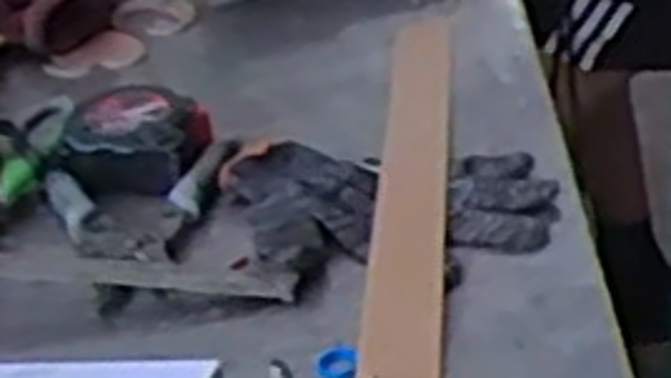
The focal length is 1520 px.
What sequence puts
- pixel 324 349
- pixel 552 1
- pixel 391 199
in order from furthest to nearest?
pixel 552 1, pixel 391 199, pixel 324 349

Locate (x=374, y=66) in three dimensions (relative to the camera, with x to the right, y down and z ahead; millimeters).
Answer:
(28, -86, 1077)

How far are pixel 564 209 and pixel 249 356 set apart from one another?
0.20 metres

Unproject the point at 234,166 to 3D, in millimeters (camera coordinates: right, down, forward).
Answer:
(-58, -13, 893)

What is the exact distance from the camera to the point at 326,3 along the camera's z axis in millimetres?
1209

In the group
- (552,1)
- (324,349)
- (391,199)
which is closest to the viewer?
(324,349)

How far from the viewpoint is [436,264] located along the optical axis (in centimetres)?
78.7

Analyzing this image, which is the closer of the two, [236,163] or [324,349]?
[324,349]

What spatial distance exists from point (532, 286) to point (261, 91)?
0.31 m

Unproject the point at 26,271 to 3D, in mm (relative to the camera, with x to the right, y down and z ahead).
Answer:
(-161, 43, 814)

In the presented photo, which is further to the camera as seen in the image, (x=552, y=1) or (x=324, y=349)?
(x=552, y=1)

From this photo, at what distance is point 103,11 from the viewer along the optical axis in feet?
3.85

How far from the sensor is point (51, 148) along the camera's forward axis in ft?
3.06

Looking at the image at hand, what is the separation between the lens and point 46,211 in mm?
912

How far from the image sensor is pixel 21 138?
3.104ft

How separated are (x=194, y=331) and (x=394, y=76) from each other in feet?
1.04

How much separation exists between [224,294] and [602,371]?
0.20m

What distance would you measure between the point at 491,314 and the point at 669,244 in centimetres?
114.9

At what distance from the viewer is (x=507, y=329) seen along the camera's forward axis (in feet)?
2.41

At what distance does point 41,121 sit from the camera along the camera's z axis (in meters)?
0.97

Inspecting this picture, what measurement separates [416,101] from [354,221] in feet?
0.57

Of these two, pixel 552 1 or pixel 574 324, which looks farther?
pixel 552 1

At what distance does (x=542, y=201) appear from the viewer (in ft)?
2.74
